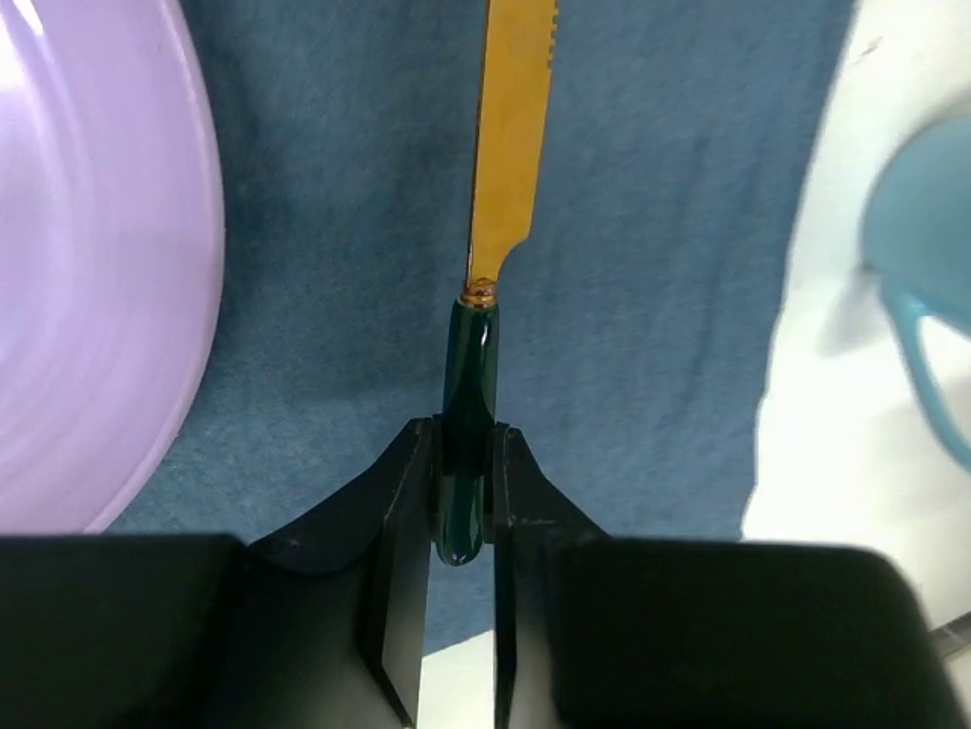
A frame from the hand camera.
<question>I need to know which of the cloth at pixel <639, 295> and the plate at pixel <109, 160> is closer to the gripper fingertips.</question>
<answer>the cloth</answer>
